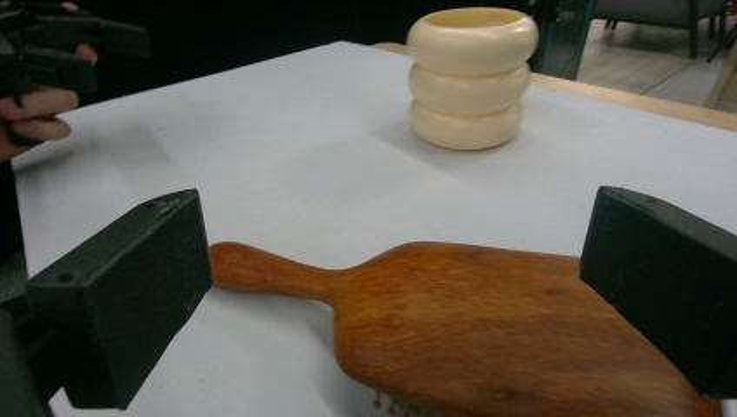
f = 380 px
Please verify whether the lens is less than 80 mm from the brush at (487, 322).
no
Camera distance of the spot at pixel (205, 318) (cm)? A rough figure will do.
approx. 20 cm
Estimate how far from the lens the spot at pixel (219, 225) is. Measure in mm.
approx. 271 mm
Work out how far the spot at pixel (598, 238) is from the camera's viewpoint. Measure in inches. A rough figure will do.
approx. 3 in
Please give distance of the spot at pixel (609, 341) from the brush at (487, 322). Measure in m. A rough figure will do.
approx. 0.04 m
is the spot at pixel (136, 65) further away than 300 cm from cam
no
